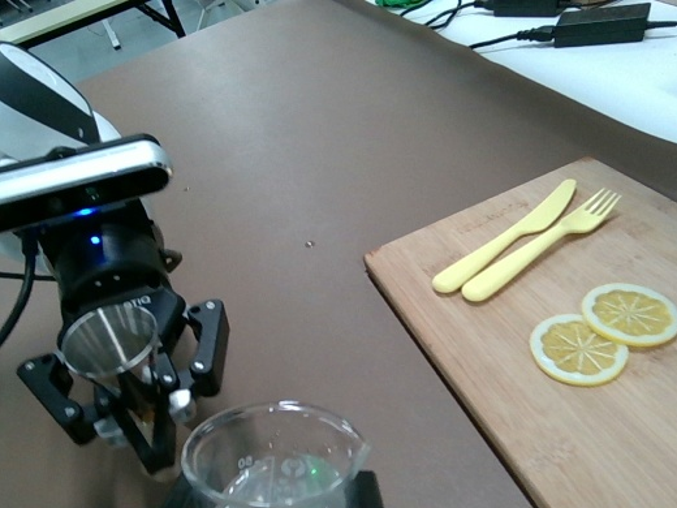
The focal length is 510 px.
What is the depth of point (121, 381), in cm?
25.0
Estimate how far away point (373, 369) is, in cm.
38.7
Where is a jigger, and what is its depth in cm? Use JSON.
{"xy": [110, 345], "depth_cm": 25.5}
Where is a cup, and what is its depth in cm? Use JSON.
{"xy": [272, 469], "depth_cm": 16.6}
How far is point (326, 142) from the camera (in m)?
0.661
